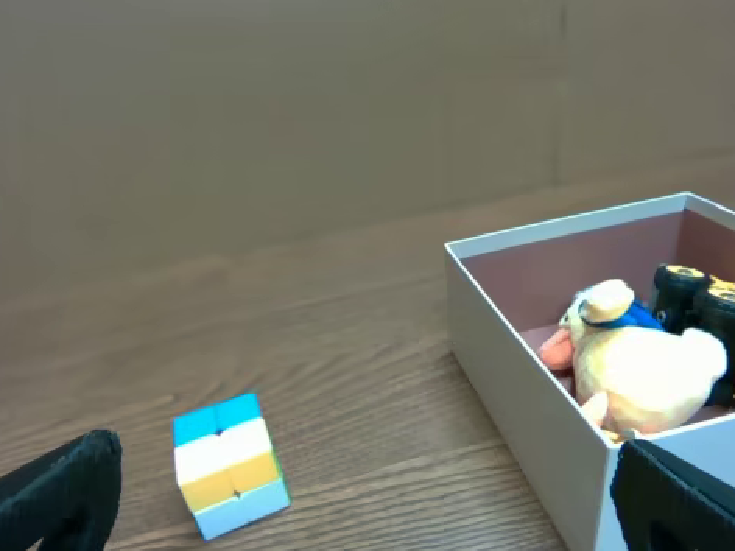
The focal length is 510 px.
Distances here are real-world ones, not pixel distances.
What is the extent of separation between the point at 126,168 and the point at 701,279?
53.7 centimetres

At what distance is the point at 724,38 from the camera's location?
0.608 m

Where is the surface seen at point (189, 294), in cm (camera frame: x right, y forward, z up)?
(-18.7, 53.2, -2.0)

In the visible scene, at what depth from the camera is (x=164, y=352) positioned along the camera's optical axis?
0.444 metres

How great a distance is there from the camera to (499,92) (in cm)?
58.7

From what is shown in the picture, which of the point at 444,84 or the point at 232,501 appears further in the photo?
the point at 444,84

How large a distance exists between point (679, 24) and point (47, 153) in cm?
72.6

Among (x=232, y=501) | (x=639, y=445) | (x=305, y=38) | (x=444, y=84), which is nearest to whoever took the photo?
(x=639, y=445)

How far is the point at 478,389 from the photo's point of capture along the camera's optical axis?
338 mm

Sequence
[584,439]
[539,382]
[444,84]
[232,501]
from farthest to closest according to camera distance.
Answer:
[444,84], [232,501], [539,382], [584,439]

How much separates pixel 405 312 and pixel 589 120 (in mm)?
376

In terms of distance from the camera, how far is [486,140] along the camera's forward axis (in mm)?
611

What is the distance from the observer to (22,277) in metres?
0.579

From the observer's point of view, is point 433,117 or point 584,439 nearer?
point 584,439

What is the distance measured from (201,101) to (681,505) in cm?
55.1

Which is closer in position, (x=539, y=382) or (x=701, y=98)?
(x=539, y=382)

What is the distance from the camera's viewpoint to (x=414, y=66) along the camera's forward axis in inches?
21.87

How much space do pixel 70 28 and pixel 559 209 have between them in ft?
1.772

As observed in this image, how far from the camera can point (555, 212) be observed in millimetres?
585

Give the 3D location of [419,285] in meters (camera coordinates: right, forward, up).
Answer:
(0.050, 0.483, -0.010)

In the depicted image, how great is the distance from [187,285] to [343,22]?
1.059 feet

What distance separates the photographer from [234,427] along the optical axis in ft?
0.915

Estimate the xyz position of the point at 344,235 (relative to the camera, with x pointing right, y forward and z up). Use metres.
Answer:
(-0.027, 0.605, 0.047)
